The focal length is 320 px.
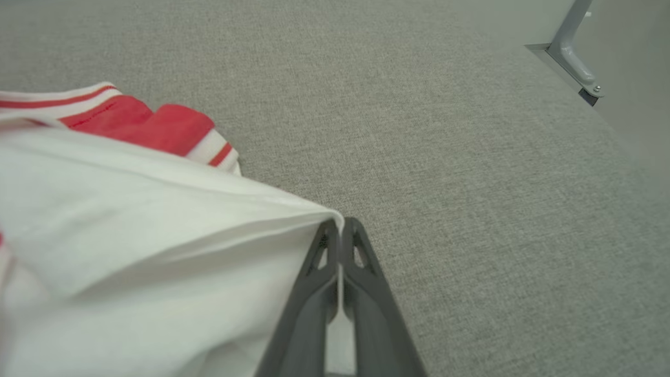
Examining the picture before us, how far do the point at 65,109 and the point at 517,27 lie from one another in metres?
0.892

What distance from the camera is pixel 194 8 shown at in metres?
0.237

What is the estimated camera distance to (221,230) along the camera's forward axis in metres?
0.086

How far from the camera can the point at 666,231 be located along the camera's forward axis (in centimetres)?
15.4

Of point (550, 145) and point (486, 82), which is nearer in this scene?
point (550, 145)

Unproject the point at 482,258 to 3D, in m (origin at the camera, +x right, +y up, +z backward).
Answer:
(0.062, -0.030, -0.134)

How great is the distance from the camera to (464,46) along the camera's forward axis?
235 mm

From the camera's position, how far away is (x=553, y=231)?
146mm

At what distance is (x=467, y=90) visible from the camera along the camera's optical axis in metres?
0.201

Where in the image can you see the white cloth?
[128, 221]

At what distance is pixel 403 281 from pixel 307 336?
71 millimetres

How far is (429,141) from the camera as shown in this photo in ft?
0.558

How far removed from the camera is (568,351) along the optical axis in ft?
0.381

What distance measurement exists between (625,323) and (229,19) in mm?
281

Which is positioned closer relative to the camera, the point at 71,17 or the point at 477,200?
the point at 477,200

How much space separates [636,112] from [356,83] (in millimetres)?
994

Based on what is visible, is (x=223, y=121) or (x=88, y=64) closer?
(x=223, y=121)

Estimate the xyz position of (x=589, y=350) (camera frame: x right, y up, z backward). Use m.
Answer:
(0.097, -0.062, -0.117)
